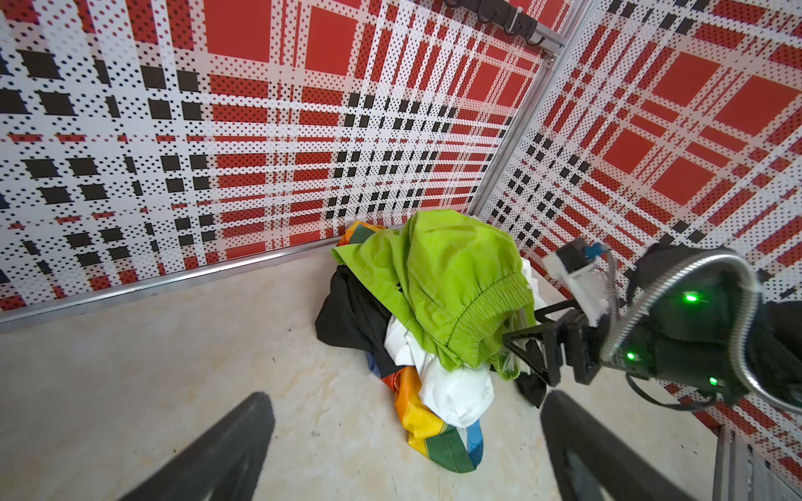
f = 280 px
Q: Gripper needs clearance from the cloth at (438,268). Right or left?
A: Left.
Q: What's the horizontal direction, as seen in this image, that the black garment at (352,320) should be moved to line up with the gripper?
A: Right.
